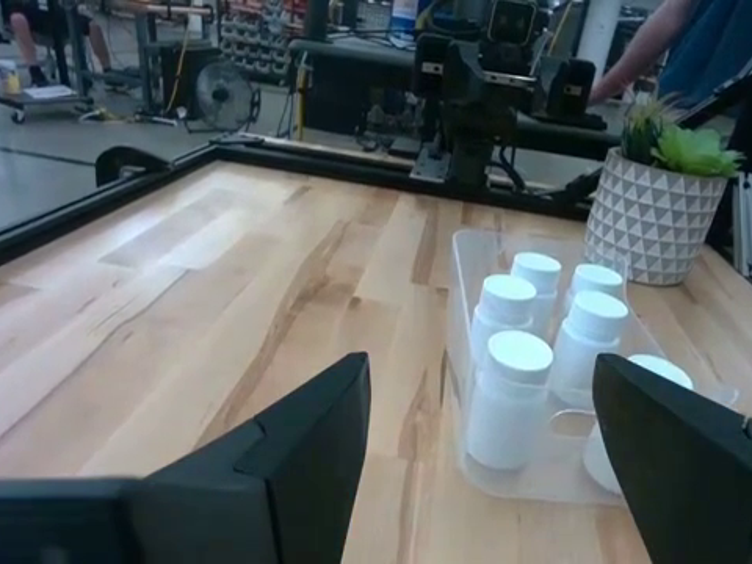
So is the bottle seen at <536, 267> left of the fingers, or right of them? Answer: Right
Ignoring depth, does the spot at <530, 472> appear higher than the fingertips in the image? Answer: No
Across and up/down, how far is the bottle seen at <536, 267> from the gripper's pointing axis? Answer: 6.3 centimetres right / 6.2 centimetres down
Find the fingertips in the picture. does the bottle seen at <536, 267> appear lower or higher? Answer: Higher
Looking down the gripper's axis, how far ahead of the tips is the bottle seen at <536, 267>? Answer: 27.1 centimetres
